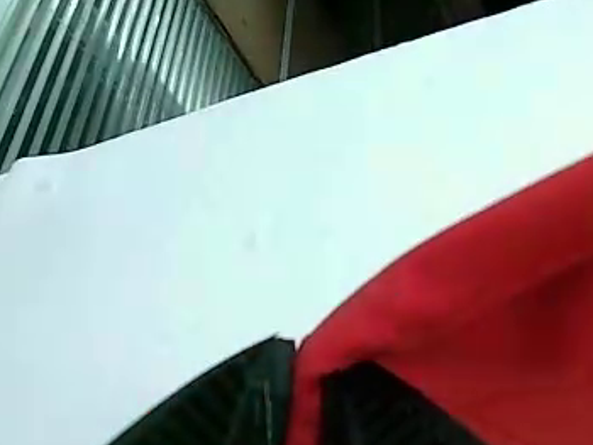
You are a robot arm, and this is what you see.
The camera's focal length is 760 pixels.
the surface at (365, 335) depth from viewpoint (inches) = 5.0
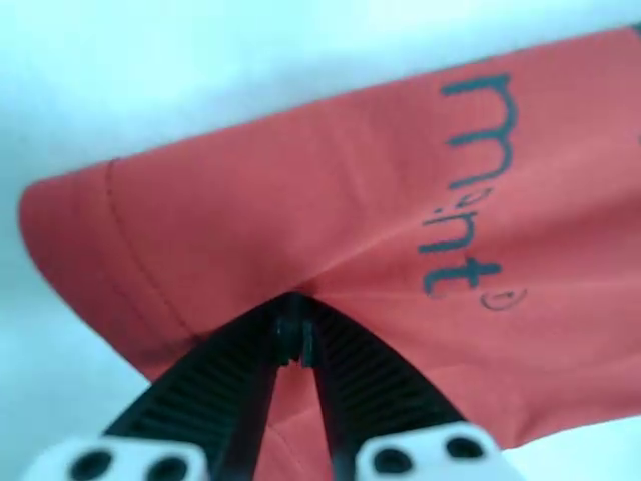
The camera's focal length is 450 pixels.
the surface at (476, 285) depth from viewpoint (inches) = 5.3
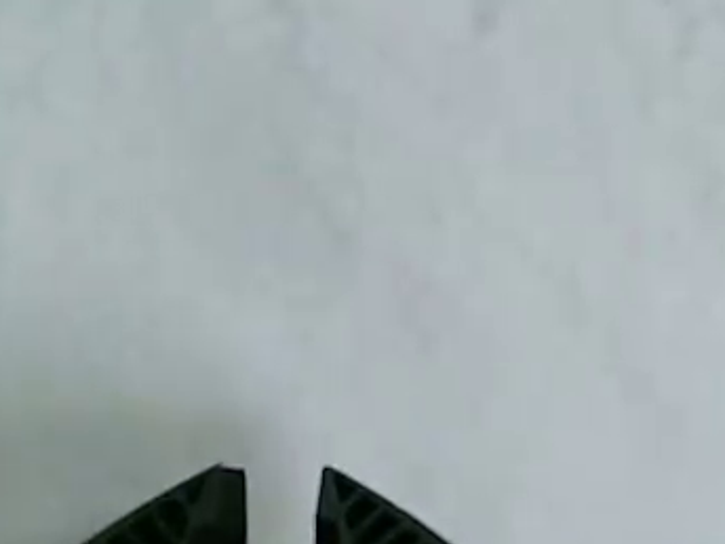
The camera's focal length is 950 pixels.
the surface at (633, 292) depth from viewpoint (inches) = 5.5
